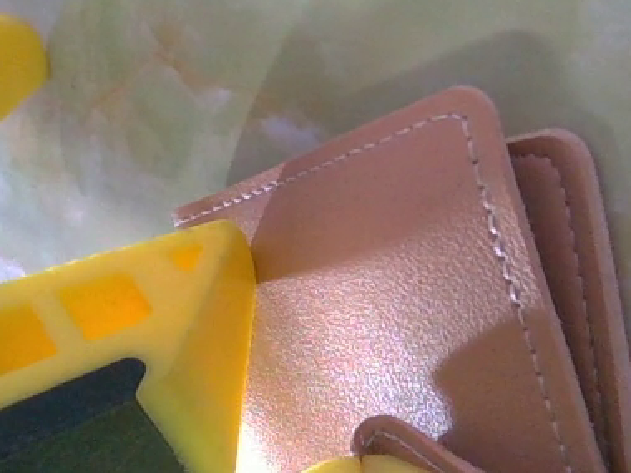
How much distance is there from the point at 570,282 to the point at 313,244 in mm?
39

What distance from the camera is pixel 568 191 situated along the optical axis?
0.076 meters

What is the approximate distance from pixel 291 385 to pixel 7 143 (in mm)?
139

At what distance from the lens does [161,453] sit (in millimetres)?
84

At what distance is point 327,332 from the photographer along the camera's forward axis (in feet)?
0.338

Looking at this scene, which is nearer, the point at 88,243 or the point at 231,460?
the point at 231,460

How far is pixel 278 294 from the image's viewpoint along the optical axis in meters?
0.109

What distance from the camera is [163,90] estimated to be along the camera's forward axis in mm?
136

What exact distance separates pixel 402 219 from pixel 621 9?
3.6 centimetres

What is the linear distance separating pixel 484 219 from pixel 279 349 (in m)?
0.049

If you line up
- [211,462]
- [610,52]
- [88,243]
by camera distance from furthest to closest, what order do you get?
[88,243], [211,462], [610,52]

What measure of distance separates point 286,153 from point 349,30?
2.6cm

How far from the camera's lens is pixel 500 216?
0.077 meters

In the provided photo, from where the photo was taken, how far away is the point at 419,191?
0.276 feet

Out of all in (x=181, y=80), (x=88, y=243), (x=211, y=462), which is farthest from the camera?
(x=88, y=243)

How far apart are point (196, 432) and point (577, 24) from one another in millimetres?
71

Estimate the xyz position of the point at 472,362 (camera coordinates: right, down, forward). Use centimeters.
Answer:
(2.1, 1.7, 8.4)

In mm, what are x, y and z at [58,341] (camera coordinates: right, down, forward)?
(-31, 13, 81)

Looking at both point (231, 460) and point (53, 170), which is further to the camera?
point (53, 170)

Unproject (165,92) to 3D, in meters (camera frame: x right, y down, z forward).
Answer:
(-0.031, -0.030, 0.136)

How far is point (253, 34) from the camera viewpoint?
0.369 ft

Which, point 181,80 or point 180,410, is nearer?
point 180,410

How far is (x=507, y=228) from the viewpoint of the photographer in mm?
76
